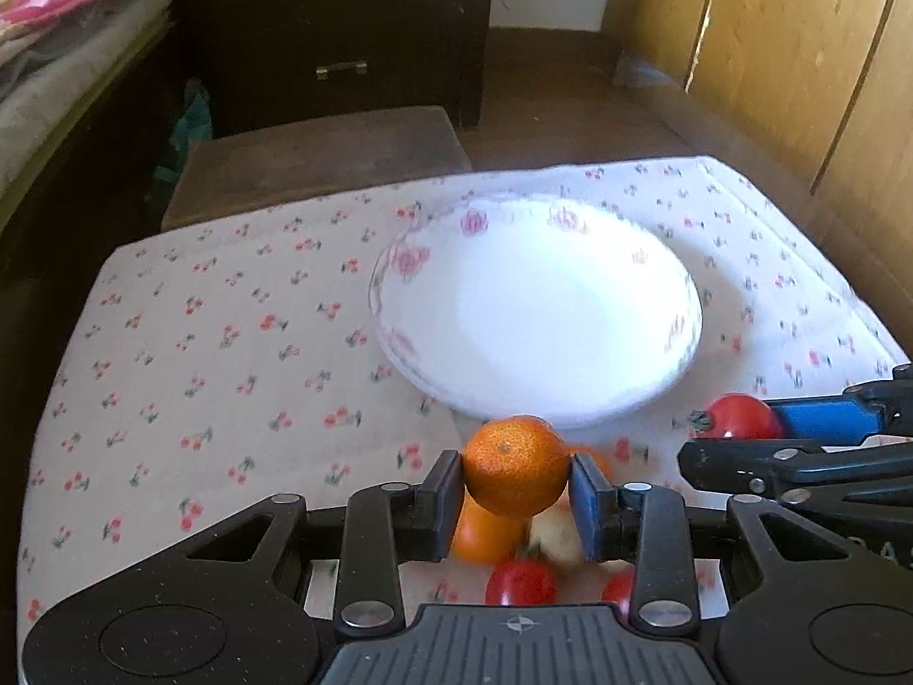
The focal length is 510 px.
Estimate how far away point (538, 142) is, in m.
0.98
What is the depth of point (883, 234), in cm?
64.0
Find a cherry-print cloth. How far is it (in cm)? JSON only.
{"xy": [226, 374], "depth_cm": 25.6}
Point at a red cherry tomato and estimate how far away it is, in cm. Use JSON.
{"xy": [519, 581], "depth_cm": 18.1}
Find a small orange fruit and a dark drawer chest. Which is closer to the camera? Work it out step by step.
Small orange fruit: pixel (515, 462), depth ≈ 14.3 cm
Dark drawer chest: pixel (361, 5), depth ≈ 70.5 cm
Depths: 14.3 < 70.5
Closer: small orange fruit
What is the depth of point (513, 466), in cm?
14.3
